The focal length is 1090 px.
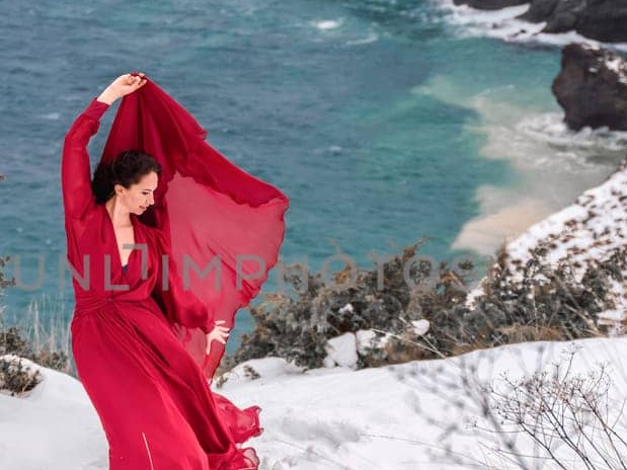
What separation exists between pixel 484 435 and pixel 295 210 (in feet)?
64.3

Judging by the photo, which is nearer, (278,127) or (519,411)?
(519,411)

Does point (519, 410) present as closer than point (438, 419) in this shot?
Yes

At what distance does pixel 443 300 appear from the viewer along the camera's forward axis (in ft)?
27.0

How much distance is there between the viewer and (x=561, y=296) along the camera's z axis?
325 inches

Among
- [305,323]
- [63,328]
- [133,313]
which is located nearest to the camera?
[133,313]

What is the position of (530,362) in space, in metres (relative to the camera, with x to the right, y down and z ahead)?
(1.20, 0.71, 6.15)

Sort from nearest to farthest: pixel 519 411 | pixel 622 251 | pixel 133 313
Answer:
pixel 519 411 < pixel 133 313 < pixel 622 251

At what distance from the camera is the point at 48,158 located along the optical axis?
86.2 feet

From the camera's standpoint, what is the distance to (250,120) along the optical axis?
91.9ft

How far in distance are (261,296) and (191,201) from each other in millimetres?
3707

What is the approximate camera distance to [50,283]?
73.7 ft

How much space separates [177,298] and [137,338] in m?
0.38

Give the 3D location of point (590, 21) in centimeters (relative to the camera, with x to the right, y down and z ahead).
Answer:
(773, -597, 3142)

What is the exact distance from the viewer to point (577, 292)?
8.37 m

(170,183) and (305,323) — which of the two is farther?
(305,323)

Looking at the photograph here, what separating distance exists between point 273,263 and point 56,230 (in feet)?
60.0

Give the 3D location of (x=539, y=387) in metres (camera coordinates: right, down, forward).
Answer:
(0.80, 0.54, 3.90)

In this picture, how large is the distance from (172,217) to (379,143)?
21846mm

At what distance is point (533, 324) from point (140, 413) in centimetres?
348

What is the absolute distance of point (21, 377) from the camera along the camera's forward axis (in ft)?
22.2

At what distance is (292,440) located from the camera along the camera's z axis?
5.49m

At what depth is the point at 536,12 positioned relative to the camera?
32.5 metres
